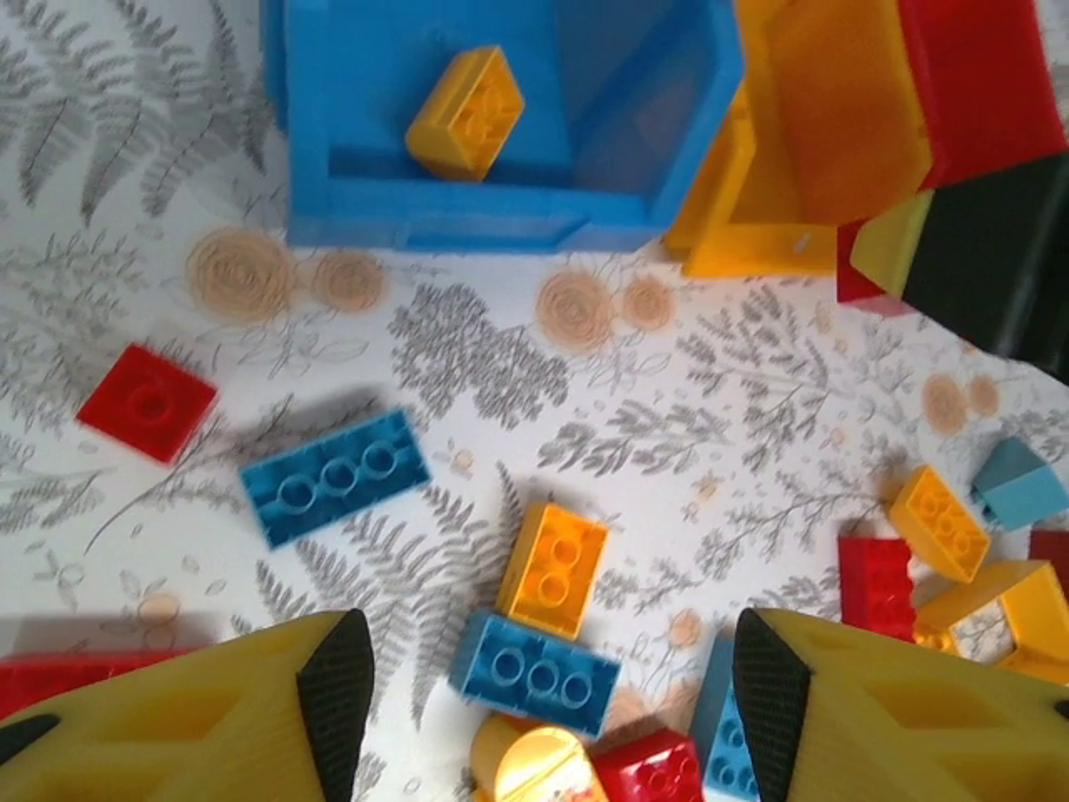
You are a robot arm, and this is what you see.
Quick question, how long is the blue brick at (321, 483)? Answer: About 6.3 cm
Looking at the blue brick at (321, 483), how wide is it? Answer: About 3.1 cm
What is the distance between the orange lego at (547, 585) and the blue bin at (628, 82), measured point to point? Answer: About 21.5 cm
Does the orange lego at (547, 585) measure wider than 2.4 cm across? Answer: Yes
